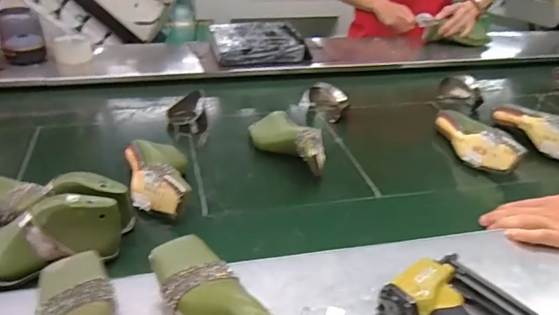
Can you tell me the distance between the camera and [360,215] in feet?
2.70

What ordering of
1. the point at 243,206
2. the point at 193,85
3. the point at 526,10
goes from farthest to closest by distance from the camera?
the point at 526,10 > the point at 193,85 > the point at 243,206

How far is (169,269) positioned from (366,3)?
1356 mm

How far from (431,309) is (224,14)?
1836 millimetres

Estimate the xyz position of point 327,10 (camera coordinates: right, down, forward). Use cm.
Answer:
(22.3, -68.2, 214.0)

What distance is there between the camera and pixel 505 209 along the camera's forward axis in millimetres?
754

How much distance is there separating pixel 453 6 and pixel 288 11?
0.85 m

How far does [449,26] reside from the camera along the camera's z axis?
1454 mm

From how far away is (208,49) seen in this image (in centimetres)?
131.8

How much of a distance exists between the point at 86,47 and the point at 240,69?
410mm

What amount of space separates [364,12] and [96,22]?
2.988ft

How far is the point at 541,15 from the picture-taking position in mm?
1997

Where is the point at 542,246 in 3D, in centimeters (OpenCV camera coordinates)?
(38.5, 13.0, 67.8)

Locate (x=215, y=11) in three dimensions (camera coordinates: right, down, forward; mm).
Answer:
(-293, -666, 2103)

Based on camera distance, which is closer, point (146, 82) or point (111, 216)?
point (111, 216)

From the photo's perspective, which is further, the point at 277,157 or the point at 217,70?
the point at 217,70

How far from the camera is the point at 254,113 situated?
1383mm

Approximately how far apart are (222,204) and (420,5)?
3.808 feet

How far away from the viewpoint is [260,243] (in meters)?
0.70

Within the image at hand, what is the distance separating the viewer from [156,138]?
1026mm

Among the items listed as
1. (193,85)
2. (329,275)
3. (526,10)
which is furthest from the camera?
(526,10)

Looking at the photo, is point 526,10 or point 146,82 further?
point 526,10

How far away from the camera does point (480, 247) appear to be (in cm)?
66.2
